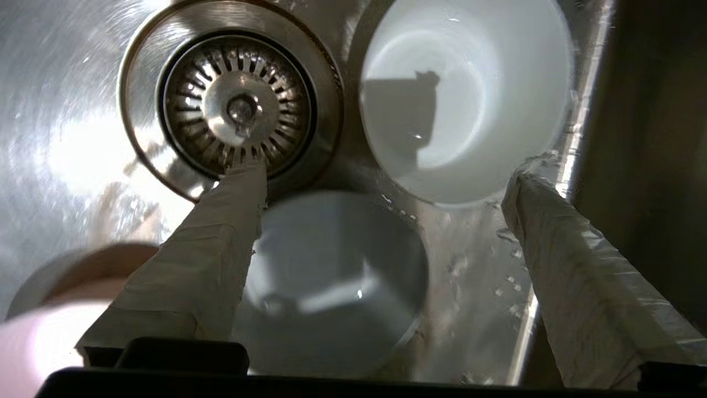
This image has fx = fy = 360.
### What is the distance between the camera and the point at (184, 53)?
About 21.0 cm

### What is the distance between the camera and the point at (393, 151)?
About 25.5 cm

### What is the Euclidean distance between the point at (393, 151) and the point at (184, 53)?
About 14.6 cm

